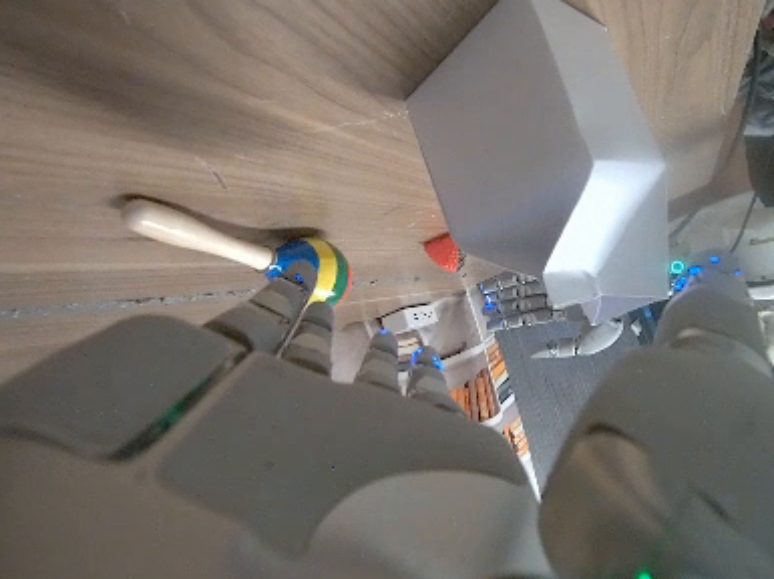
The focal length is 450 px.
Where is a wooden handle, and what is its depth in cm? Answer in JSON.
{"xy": [153, 220], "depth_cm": 22.4}
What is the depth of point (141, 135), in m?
0.182
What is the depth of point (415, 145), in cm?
27.6
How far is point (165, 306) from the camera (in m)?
0.399
